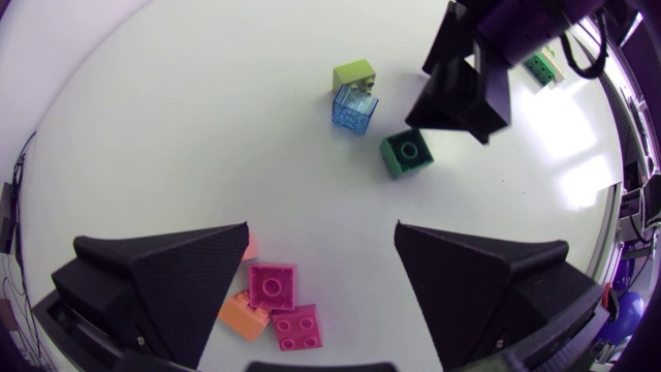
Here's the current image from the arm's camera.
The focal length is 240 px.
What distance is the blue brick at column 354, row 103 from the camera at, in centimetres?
Its depth is about 17.1 centimetres.
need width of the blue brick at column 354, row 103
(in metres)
Probably around 0.029 metres.
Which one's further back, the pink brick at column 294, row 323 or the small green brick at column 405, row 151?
It's the small green brick.
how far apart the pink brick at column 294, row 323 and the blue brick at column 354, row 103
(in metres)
It's about 0.166 metres.
